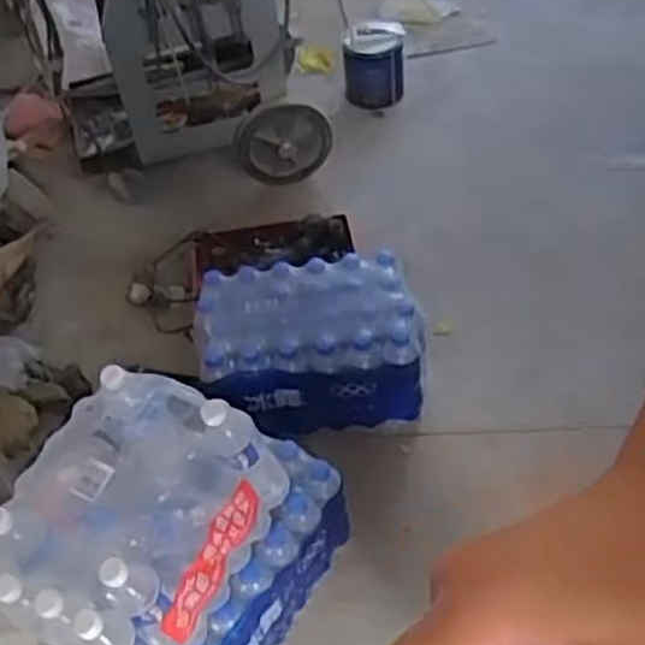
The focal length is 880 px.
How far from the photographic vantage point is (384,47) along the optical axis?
6.807 ft

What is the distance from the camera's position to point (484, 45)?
2262 mm

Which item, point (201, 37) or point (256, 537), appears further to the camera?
point (201, 37)

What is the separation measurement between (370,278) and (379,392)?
0.195 metres

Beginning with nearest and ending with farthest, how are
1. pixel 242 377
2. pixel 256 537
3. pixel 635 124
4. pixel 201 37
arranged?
1. pixel 256 537
2. pixel 242 377
3. pixel 201 37
4. pixel 635 124

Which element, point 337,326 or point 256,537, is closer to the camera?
point 256,537

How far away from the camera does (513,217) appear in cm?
192.3

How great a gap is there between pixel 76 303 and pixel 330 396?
0.604 meters

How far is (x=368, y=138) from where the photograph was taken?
6.720ft

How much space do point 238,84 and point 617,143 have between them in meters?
0.843

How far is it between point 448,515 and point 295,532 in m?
0.354

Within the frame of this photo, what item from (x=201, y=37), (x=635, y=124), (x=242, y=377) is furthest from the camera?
(x=635, y=124)

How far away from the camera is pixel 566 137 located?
6.628 feet

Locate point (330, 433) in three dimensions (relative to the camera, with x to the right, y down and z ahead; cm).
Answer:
(1.4, 19.5, 154.3)

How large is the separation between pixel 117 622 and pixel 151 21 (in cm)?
113.7

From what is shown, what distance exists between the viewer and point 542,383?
174.5 cm

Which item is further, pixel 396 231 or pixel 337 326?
pixel 396 231

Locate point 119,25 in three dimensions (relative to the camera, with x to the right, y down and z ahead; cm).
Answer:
(-39.8, -58.0, 176.2)

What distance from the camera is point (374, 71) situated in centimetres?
206.9

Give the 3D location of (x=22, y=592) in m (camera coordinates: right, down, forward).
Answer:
(-0.351, 0.315, 1.010)

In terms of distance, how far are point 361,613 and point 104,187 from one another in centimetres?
116.7

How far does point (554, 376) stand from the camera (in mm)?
1747

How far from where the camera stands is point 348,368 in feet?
4.781
